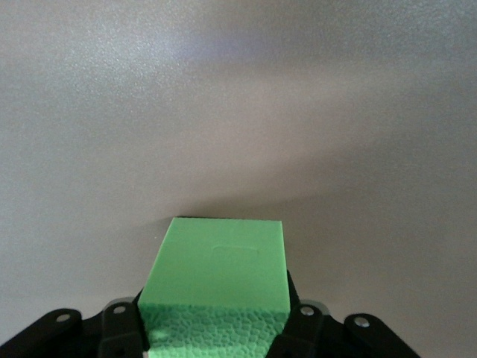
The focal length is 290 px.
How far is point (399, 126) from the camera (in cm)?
13.1
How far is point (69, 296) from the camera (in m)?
0.195
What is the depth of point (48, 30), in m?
0.124
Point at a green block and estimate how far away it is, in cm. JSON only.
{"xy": [214, 300], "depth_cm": 11.1}
